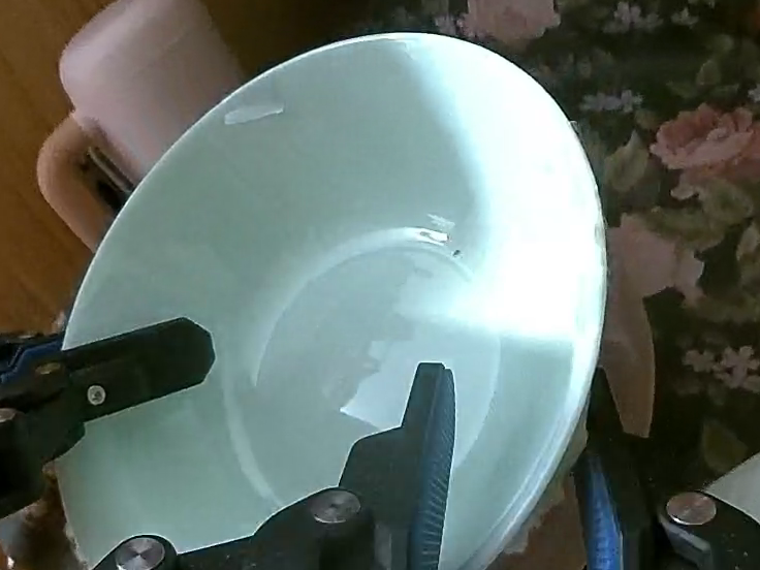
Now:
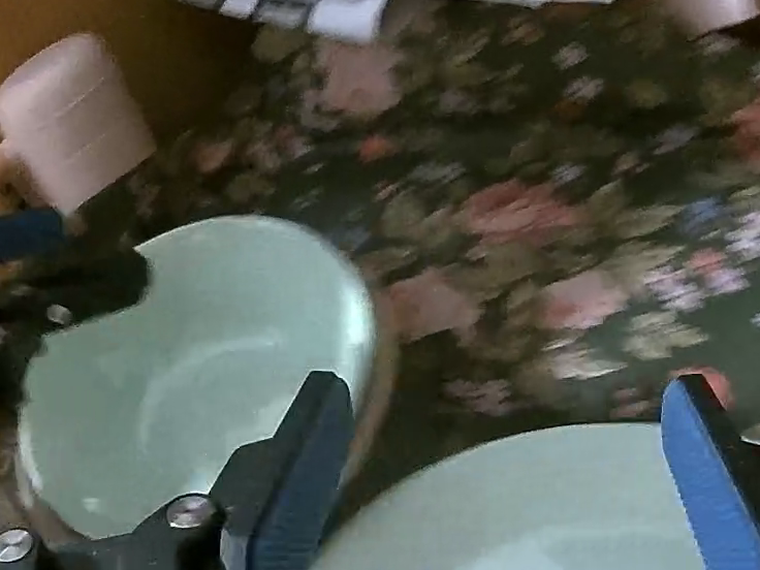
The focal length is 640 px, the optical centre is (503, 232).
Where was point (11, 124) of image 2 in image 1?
[82, 89]
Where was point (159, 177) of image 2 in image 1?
hidden
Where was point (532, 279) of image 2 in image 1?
[756, 220]
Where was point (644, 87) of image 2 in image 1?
out of view
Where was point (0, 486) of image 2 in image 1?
hidden
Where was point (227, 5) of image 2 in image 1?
out of view
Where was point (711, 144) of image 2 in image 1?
out of view
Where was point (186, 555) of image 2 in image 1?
on the gripper
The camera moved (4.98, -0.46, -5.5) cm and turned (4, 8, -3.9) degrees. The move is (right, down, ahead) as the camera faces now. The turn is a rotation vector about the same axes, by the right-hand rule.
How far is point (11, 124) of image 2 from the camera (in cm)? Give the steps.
In image 1: (82, 89)
Lens distortion: too large to triangulate
Estimated depth: about 27.2 cm
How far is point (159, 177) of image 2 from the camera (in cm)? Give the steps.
In image 1: hidden, so can't triangulate
Estimated depth: about 34.0 cm
